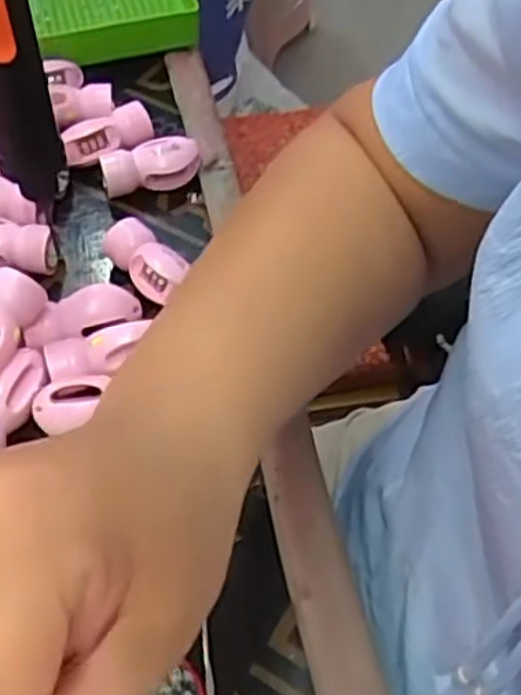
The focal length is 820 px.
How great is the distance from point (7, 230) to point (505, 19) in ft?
1.07

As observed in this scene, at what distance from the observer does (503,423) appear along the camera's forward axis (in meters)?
0.27

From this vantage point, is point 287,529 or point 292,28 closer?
point 287,529

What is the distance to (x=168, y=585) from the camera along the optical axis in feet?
0.65

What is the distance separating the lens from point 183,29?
24.08 inches

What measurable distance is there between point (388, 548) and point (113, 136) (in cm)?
32.2

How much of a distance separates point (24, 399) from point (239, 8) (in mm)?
845

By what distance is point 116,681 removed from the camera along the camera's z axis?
0.19 metres

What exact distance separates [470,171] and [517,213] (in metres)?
0.07

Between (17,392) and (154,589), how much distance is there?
25.4cm

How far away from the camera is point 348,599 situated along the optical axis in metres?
0.39

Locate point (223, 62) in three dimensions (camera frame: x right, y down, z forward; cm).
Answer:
(-5.3, -40.5, 113.7)

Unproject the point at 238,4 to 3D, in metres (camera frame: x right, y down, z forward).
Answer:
(-0.030, -0.472, 1.098)

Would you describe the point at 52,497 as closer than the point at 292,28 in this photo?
Yes

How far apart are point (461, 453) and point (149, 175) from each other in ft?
0.91

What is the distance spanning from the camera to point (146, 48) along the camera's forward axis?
0.62m

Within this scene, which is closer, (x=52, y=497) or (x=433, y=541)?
(x=52, y=497)

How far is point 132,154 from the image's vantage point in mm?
532

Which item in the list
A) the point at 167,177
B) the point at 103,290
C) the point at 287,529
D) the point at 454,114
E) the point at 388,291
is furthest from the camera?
the point at 167,177

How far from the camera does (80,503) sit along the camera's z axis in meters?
0.18

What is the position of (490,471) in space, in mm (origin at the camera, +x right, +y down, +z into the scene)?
(76, 41, 278)

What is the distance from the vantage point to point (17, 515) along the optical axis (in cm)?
17.6

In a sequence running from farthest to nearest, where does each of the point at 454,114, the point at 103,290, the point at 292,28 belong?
the point at 292,28, the point at 103,290, the point at 454,114
